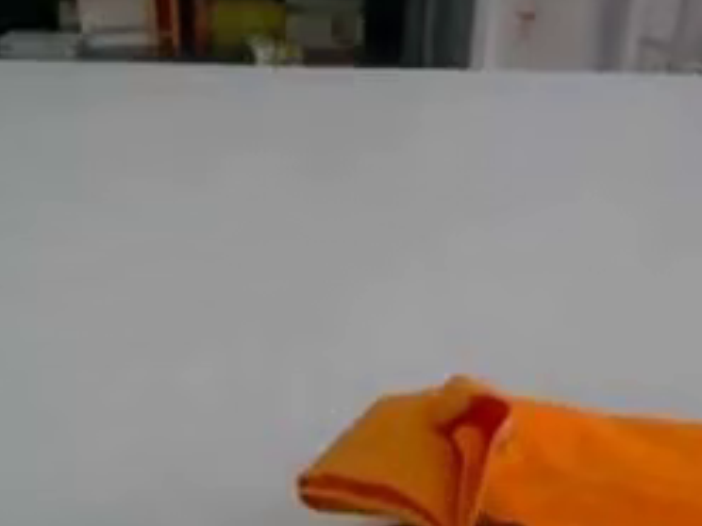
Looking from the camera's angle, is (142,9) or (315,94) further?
(142,9)

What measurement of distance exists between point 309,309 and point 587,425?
0.129 meters

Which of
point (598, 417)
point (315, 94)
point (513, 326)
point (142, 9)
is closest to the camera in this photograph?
point (598, 417)

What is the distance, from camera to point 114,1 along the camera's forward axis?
172.8 centimetres

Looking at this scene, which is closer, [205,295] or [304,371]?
[304,371]

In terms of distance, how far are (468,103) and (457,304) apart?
228mm

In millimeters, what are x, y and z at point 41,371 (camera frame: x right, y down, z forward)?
(-108, 38, 331)

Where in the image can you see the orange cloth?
(465, 493)

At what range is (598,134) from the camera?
1.766 ft

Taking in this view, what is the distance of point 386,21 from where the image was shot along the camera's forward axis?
185.6 centimetres

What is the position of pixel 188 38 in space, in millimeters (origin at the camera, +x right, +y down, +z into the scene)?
(-305, -422, 1802)

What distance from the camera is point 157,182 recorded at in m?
0.466

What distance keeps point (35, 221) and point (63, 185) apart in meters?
0.039

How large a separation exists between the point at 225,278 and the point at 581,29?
134.9 centimetres

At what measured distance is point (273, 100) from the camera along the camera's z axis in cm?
56.8

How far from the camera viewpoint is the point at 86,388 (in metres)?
0.323

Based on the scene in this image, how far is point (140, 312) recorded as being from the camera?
0.366 m

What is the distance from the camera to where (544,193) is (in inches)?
18.41
